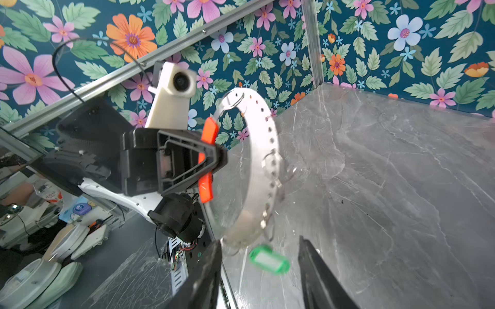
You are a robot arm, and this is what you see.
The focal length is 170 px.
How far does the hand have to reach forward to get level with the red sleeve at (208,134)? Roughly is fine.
The red sleeve at (208,134): 0.10 m.
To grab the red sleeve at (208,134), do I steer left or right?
My answer: left.
